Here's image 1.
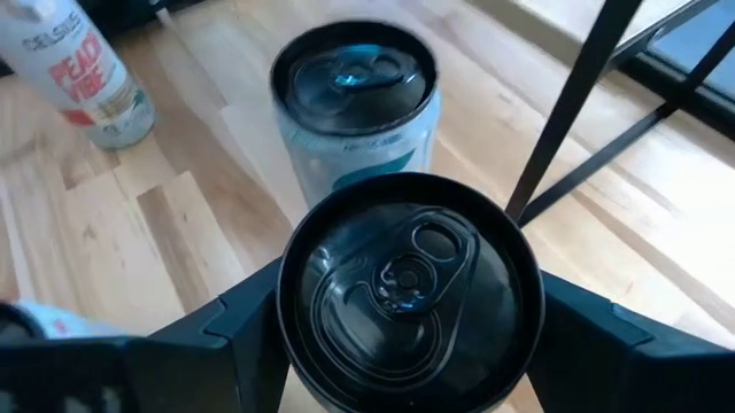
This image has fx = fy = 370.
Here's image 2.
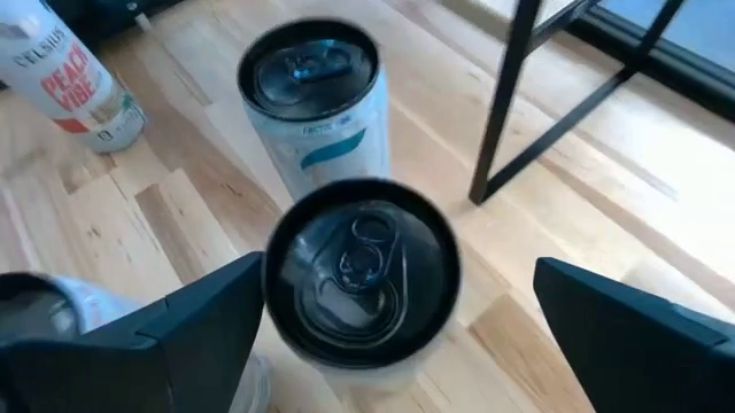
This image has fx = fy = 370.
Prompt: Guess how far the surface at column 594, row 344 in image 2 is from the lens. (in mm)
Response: 85

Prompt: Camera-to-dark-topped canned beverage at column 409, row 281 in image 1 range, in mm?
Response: 81

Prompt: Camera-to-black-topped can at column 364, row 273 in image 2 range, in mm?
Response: 99

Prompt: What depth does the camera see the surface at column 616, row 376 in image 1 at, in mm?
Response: 64

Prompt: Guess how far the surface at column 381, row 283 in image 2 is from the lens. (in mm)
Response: 98

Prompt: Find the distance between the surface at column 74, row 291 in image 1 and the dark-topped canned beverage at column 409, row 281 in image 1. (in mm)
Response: 274

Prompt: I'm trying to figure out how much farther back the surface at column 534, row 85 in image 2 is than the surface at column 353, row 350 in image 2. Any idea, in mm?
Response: 239

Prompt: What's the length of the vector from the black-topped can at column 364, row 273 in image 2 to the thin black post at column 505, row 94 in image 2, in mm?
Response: 129

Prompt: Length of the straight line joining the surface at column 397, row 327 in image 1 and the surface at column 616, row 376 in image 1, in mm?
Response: 40

